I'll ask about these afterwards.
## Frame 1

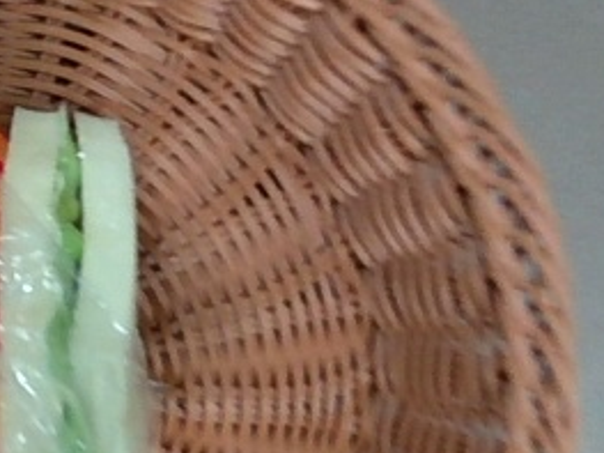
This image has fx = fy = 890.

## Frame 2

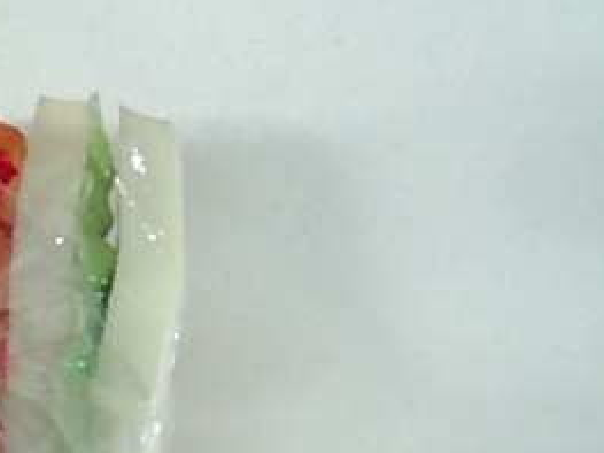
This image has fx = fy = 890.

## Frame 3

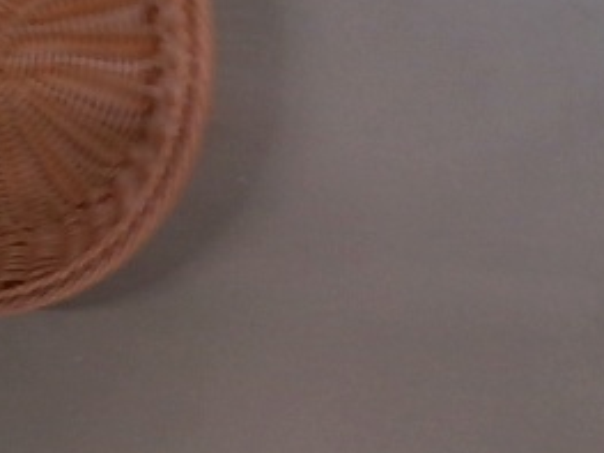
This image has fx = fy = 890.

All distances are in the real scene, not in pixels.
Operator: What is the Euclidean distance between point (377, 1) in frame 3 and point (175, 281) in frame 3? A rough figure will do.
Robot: ~198 millimeters
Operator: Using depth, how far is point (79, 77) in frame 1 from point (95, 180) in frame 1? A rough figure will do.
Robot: ~38 millimeters
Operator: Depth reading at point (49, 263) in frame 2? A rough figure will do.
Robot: ~140 millimeters
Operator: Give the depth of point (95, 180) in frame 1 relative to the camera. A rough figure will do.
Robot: ~200 millimeters
